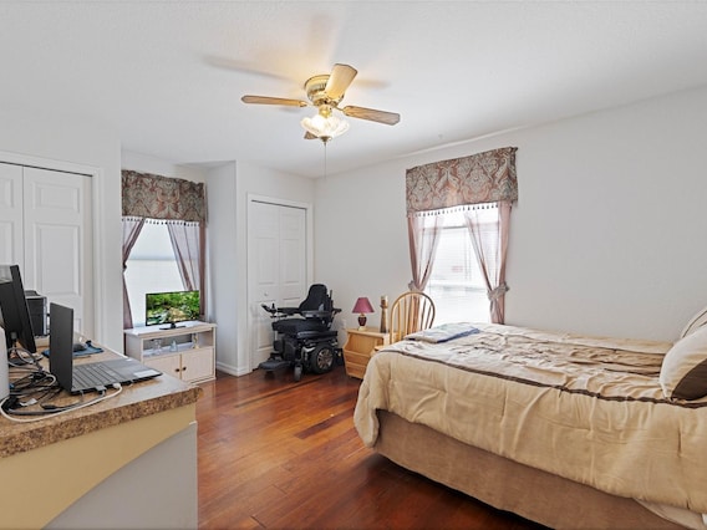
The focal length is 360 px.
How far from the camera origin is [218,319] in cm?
458

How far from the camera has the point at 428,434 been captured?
218 centimetres

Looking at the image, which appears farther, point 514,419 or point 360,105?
point 360,105

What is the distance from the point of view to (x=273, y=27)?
1.92m

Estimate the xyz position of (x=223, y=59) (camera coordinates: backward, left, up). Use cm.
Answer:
(-221, 79, 125)

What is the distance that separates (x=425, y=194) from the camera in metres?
3.98

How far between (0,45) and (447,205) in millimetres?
3489

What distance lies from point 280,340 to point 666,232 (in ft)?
12.4

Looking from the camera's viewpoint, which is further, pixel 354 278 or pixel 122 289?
pixel 354 278

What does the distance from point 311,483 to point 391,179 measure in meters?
3.26

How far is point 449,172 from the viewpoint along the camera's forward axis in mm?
3794

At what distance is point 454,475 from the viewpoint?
6.75 ft

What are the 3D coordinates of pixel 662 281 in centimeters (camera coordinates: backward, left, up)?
(-267, -231, -12)

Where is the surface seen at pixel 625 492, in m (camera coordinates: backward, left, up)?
(-1.48, -1.12, -0.94)

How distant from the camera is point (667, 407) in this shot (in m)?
1.49

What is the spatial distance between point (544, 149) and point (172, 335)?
4.10 meters

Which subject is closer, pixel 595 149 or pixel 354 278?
pixel 595 149

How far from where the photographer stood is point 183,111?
294 cm

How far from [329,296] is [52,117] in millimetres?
3246

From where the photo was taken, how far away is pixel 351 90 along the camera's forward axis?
259 cm

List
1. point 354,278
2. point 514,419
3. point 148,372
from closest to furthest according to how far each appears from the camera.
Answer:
point 148,372 → point 514,419 → point 354,278

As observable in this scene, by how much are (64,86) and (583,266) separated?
416 cm

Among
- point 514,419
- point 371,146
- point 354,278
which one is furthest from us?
point 354,278
